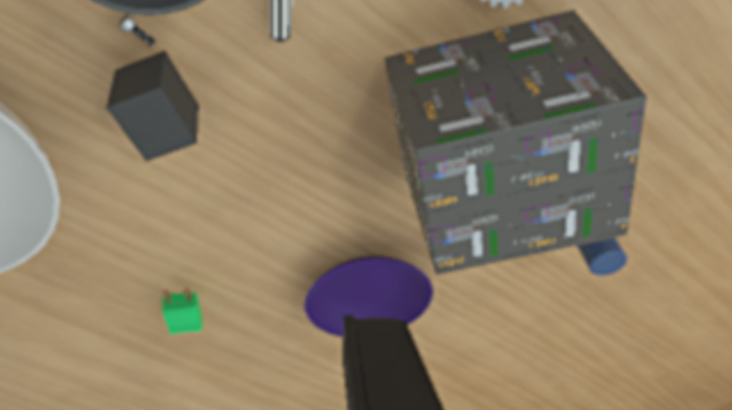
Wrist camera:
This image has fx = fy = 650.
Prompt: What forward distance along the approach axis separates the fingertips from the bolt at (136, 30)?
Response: 33.0 centimeters along the approach axis.

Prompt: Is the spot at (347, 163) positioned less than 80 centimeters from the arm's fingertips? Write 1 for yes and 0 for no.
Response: 1

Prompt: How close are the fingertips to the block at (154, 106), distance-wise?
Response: About 32.2 centimeters straight-line.

